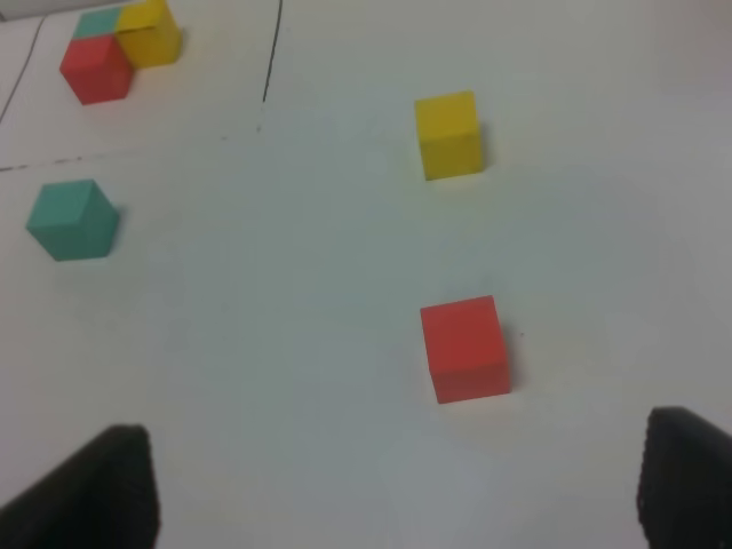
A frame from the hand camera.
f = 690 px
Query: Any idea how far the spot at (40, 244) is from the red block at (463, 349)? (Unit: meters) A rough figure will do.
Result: about 0.30 metres
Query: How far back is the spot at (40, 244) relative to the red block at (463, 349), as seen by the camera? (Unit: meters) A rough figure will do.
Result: about 0.11 metres
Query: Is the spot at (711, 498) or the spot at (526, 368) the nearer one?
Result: the spot at (711, 498)
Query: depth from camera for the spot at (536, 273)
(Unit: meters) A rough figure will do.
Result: about 0.43 metres
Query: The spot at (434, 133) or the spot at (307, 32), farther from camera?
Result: the spot at (307, 32)
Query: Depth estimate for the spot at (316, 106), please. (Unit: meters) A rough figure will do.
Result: about 0.56 metres
